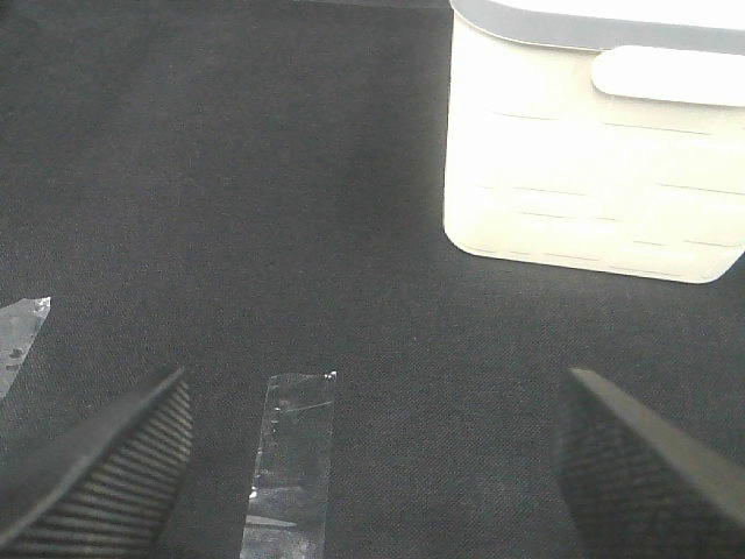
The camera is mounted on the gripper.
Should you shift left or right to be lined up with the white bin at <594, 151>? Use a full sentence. The white bin at <594, 151> is positioned to the gripper's right.
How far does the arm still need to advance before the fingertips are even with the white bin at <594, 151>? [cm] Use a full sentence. The along-axis distance from the fingertips to the white bin at <594, 151> works out to 23.6 cm.
